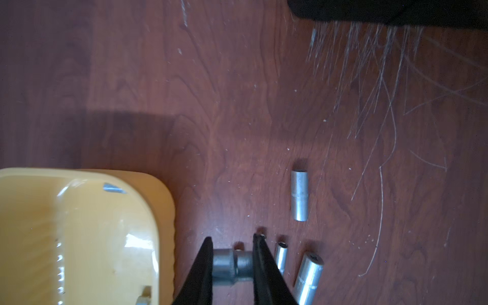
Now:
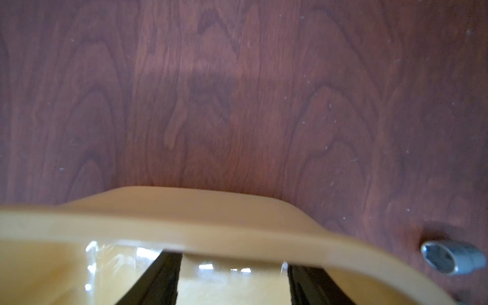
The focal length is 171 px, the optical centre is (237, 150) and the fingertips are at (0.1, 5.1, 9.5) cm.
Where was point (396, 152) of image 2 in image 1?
[220, 150]
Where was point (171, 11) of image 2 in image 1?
[103, 80]
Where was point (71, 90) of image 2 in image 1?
[57, 120]
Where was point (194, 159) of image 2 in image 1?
[117, 154]
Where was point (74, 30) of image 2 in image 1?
[58, 91]
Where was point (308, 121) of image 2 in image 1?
[173, 134]
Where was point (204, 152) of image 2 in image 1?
[121, 150]
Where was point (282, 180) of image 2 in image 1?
[161, 164]
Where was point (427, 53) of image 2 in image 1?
[233, 97]
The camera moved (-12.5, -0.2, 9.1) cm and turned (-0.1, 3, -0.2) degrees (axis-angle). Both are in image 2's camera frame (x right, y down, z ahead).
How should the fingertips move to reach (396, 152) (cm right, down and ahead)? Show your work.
In image 1: (220, 150)
Lens distortion: small
Without the rotation = (220, 150) rotated by (0.1, -3, 0.2) degrees = (211, 150)
Parallax in x = 211 − 396 = -185 px
Pixels from centre = 211 − 237 = -26 px
Depth = (focal length × move right − pixels from centre × move ahead) / parallax = (171 × (-12.5) − (-26) × 9.1) / (-185) = (-2137.5 − (-236.6)) / (-185) = -1900.9 / (-185) = 10.3 cm
Right of the camera = (x − centre x) × depth / focal length = (396 − 237) × 10.3 / 171 = 9.6 cm
Down from the camera = (y − centre y) × depth / focal length = (152 − 150) × 10.3 / 171 = 0.1 cm
Offset = (right, down, depth) − fingertips = (9.6, 0.1, 10.3) − (0.1, 5.1, 9.5) = (9.5, -5.0, 0.8) cm
Between the fingers? no
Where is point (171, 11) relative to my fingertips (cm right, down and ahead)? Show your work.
In image 1: (103, 80)
Lens distortion: small
Without the rotation = (103, 80) rotated by (0.1, -3, 0.2) degrees = (88, 76)
Parallax in x = 88 − 171 = -83 px
Pixels from centre = 88 − 237 = -149 px
Depth = (focal length × move right − pixels from centre × move ahead) / parallax = (171 × (-12.5) − (-149) × 9.1) / (-83) = (-2137.5 − (-1355.9)) / (-83) = -781.6 / (-83) = 9.4 cm
Right of the camera ≈ -3.6 cm
Down from the camera ≈ -7.1 cm
Offset = (right, down, depth) − fingertips = (-3.6, -7.1, 9.4) − (0.1, 5.1, 9.5) = (-3.7, -12.2, -0.1) cm
Between the fingers? no
